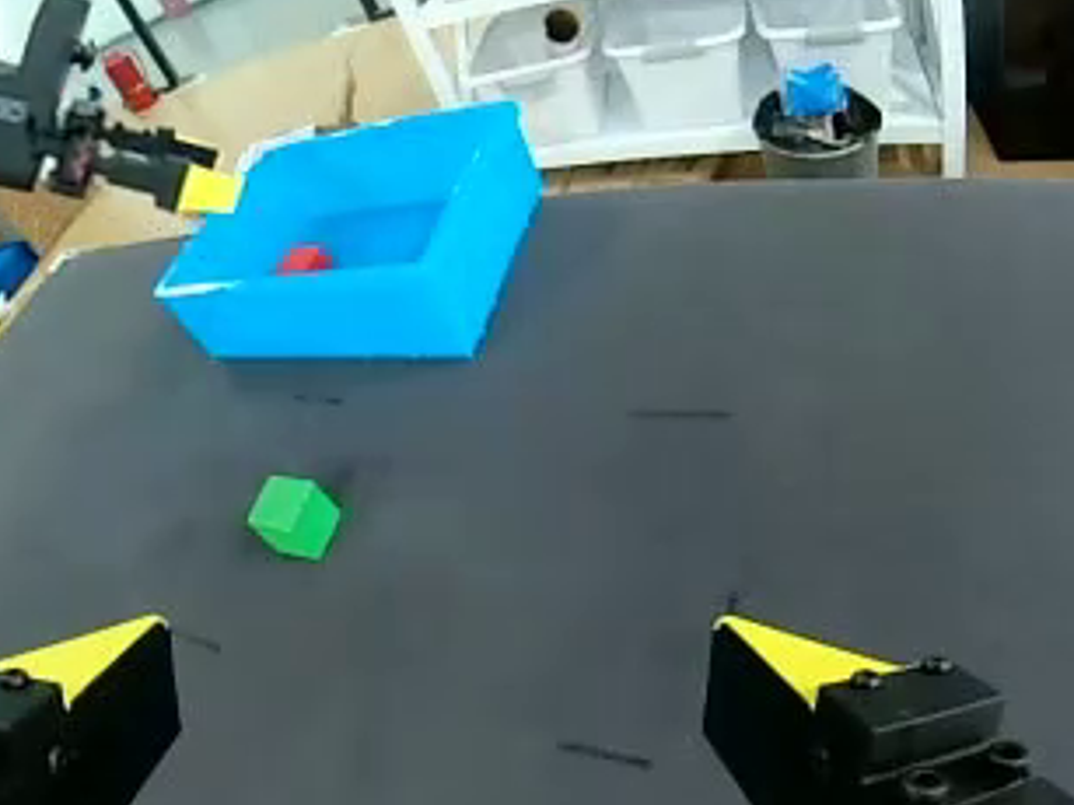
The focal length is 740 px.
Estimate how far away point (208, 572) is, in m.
0.383
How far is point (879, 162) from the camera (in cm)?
142.4
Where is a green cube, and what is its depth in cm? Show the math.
Pixel: (299, 512)
Edge pixels: (249, 512), (339, 524)
Span in the image = √((339 - 249)² + (524 - 512)²) = 91 px
Real span ≈ 4.6 cm
Distance from the camera = focal length × real span / span in the image = 740 × 4.6 / 91 = 37.4 cm
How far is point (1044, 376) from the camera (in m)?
0.264
